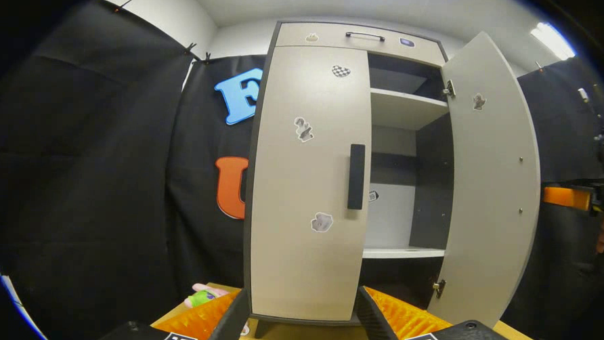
Please tell me the depth of the spot at pixel (416, 108) as seen from the camera. (in mm)
Answer:
494
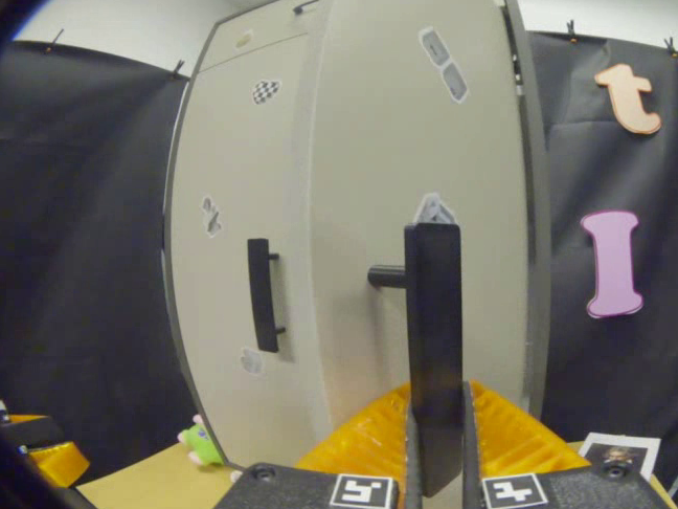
Please tell me the depth of the spot at pixel (619, 292) as seen from the camera. (in mm)
Answer:
617
